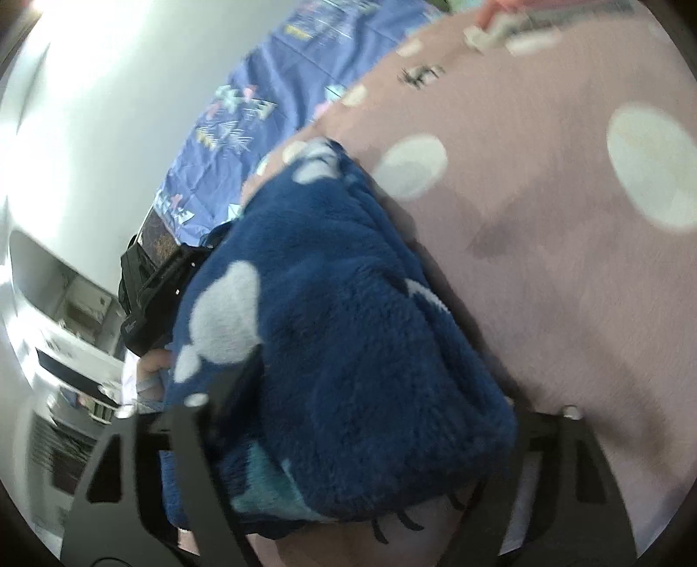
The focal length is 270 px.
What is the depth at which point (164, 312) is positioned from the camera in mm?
215

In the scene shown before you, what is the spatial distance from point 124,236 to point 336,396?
1.743 m

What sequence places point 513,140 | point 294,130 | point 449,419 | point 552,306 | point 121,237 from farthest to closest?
point 121,237, point 294,130, point 513,140, point 552,306, point 449,419

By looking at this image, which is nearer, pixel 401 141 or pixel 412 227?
pixel 412 227

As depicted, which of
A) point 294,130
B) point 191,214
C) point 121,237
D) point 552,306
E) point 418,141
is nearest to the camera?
point 552,306

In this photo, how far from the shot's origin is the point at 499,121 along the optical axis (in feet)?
0.434

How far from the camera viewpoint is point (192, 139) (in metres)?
0.900

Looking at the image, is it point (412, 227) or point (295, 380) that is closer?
point (295, 380)

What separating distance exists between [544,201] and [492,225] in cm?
3.1

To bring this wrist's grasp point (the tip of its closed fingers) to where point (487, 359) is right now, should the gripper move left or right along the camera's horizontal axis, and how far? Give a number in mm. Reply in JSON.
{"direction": "right", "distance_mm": 54}

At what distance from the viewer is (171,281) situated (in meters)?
0.213

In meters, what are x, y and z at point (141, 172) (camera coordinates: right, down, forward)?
(-1.082, -0.545, 0.994)

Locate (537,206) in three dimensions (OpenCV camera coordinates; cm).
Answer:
(9.0, -3.4, 10.1)

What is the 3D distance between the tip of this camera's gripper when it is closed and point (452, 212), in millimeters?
94

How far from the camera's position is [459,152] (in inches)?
6.03

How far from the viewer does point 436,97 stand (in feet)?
0.666

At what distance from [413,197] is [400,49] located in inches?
24.21

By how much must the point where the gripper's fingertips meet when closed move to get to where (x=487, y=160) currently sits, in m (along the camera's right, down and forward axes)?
(0.081, -0.107, 0.004)

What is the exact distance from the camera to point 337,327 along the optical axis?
0.285 ft

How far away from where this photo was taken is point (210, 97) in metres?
0.875

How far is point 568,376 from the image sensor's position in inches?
2.64

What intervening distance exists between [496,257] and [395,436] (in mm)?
90

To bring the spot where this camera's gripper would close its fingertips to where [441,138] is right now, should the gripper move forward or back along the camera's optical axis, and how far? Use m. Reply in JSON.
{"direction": "forward", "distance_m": 0.043}

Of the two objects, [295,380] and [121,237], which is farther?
[121,237]

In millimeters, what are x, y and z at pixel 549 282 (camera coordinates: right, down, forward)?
(81, 2, 87)

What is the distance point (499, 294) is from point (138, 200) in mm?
1610
